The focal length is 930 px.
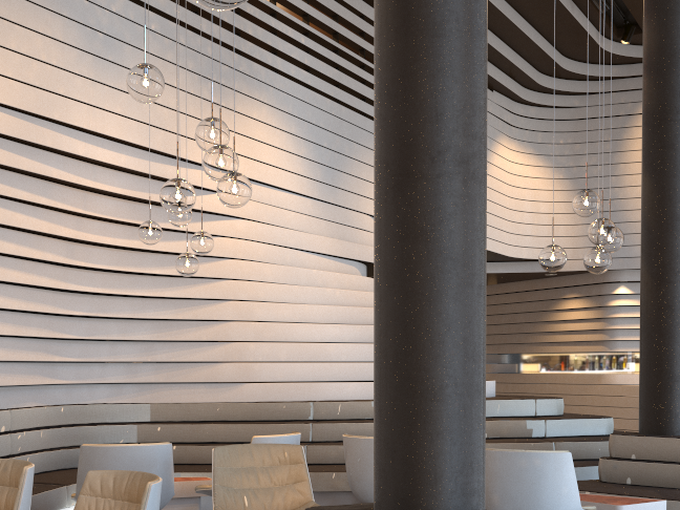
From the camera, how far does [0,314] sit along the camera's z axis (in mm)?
6312

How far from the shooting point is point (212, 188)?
7.90 metres

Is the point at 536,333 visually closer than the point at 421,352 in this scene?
No

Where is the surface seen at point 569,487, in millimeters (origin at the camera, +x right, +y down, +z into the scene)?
(1252, 1263, 5006)

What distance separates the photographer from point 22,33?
242 inches

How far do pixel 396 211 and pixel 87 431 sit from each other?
523cm

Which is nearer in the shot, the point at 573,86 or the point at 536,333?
the point at 573,86

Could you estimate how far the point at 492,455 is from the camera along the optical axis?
16.7ft

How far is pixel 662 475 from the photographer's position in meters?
6.54

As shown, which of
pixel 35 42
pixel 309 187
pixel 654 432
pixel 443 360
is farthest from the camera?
pixel 309 187

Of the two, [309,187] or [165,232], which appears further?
[309,187]

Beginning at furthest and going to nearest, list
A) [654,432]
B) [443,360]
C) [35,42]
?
[654,432] > [35,42] > [443,360]

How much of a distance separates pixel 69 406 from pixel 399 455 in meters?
5.08

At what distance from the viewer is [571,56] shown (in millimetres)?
14474

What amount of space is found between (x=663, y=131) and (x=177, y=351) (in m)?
4.15

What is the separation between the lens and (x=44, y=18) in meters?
6.33

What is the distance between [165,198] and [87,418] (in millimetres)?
3853

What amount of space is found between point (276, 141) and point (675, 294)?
3.79 m

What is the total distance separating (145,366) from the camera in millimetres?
7815

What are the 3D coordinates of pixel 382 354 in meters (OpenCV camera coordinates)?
(0.14, 0.33, 3.07)

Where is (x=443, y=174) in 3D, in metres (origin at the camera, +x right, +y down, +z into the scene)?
(0.33, -0.25, 3.04)

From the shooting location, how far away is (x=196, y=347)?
793cm

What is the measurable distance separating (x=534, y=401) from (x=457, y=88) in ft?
20.3
